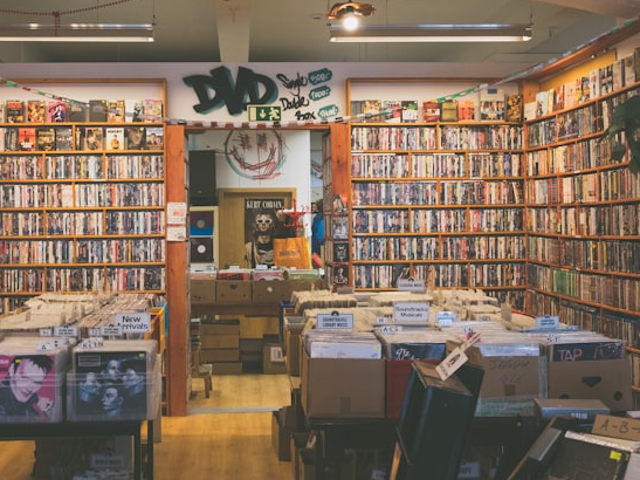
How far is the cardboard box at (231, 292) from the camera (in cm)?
777.0
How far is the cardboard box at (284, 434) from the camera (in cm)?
505.9
